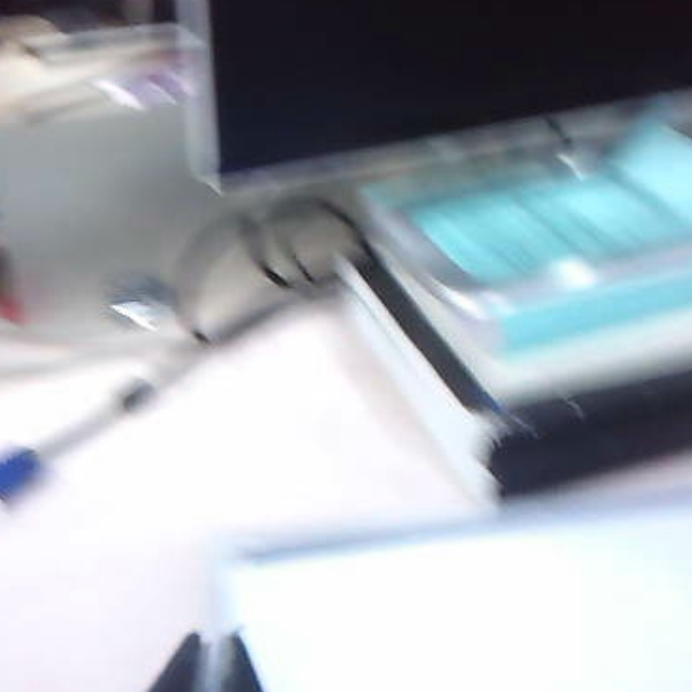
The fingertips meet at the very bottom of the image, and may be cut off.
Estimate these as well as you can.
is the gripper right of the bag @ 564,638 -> No.
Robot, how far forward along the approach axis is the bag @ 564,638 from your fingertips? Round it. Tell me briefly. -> About 21 cm along the axis.
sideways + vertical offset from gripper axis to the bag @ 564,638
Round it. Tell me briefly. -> Shift 13 cm right and 24 cm down.
